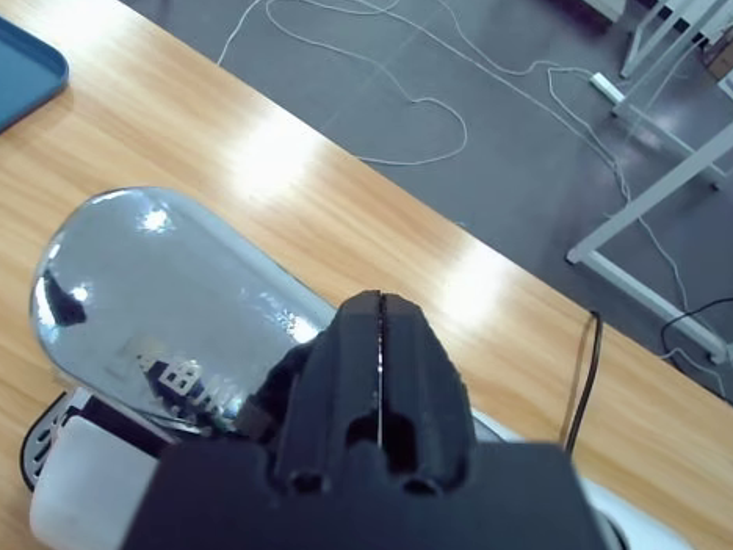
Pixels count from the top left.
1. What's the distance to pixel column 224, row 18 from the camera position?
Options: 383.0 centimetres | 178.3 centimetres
178.3 centimetres
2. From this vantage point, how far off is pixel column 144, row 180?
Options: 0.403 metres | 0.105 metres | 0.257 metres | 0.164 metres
0.403 metres
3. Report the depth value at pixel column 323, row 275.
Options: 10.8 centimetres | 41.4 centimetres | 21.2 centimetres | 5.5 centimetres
41.4 centimetres
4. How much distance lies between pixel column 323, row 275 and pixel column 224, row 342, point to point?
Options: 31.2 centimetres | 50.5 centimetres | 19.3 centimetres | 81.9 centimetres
31.2 centimetres
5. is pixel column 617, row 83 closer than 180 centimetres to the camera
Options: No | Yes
No
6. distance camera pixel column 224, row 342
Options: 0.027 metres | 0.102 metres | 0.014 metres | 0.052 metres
0.102 metres
